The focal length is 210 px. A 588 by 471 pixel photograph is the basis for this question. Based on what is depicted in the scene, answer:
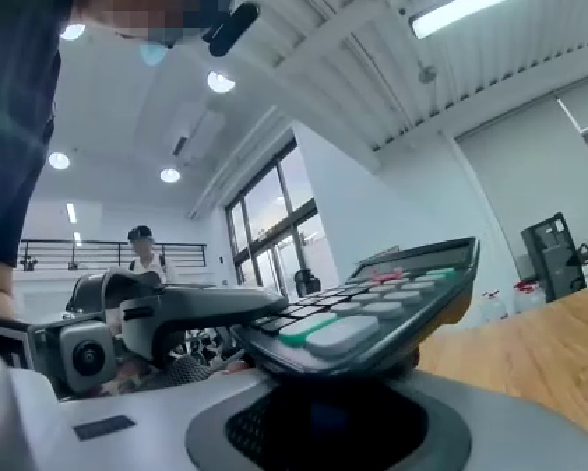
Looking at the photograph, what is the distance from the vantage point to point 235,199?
249.66 inches

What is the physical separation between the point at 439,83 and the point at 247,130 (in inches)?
157.81

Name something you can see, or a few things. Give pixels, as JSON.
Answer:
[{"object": "calculator", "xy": [370, 305]}]

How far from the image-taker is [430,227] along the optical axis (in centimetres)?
231.8

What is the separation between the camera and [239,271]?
5.961m

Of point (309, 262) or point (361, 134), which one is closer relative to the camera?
point (361, 134)

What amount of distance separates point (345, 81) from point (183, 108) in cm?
351.9

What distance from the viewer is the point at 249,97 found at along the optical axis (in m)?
4.002

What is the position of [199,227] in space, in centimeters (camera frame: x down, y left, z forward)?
(-28.7, 293.2, 644.5)

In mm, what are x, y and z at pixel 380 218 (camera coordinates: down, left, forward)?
(-257, -1217, 2826)

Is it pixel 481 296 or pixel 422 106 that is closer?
pixel 481 296

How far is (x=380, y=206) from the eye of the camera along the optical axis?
9.347 feet

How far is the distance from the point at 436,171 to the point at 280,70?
2178 mm

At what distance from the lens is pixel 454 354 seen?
40.8 cm

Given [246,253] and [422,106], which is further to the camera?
[246,253]

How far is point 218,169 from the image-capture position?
18.151 feet

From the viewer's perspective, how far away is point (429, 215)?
2.345m

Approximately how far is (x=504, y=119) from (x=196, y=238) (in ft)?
24.215
